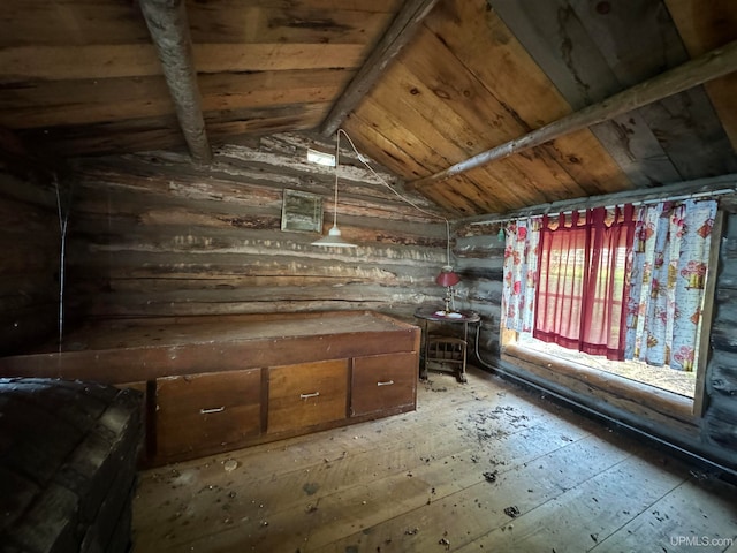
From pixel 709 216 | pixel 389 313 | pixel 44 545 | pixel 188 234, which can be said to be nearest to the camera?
pixel 44 545

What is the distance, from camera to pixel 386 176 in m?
3.61

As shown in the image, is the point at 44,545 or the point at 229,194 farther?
the point at 229,194

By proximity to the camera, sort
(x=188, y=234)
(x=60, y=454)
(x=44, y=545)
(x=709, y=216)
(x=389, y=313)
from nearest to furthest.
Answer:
(x=44, y=545) < (x=60, y=454) < (x=709, y=216) < (x=188, y=234) < (x=389, y=313)

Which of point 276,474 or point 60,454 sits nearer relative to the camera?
point 60,454

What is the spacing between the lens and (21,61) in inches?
47.9

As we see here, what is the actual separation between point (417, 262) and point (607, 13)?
269 cm

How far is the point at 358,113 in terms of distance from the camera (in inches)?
111

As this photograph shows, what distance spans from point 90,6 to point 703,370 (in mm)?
3783

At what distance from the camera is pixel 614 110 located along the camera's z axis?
1.69 metres

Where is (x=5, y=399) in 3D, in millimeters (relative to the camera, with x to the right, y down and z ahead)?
(-1154, 390, 953)

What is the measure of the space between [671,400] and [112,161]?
469cm

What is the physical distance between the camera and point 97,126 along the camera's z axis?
1894 mm

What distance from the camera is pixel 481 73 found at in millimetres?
1907

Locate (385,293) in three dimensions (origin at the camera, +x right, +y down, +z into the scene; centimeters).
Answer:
(20, 20, 364)

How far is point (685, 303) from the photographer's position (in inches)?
81.8

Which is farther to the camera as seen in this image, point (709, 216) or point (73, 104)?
point (709, 216)

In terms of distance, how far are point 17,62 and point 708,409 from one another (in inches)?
166

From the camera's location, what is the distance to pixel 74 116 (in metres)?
1.72

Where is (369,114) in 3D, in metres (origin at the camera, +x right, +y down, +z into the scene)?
(0.01, -1.49, 2.76)

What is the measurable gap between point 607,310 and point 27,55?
3799 mm

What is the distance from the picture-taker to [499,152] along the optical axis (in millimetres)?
2406

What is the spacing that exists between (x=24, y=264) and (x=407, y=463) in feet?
8.66
